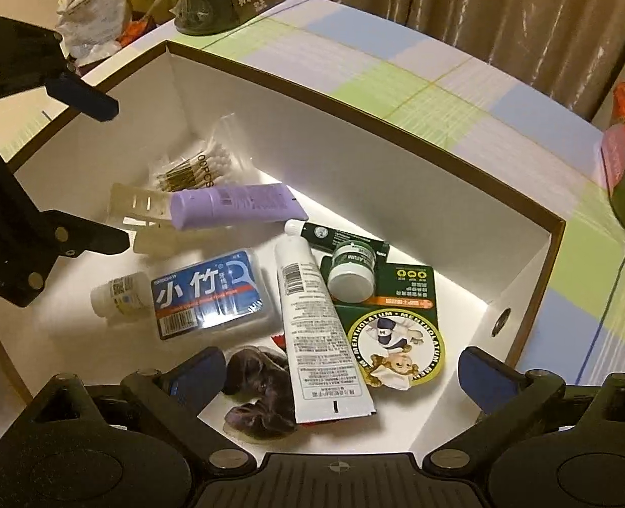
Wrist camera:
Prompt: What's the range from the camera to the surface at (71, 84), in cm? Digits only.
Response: 17.2

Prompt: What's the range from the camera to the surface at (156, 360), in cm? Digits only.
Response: 25.7

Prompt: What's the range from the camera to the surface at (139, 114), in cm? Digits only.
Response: 30.3

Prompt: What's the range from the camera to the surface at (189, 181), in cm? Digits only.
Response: 29.6

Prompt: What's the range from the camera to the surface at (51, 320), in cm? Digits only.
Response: 27.0

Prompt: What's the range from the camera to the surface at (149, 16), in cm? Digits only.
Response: 96.0

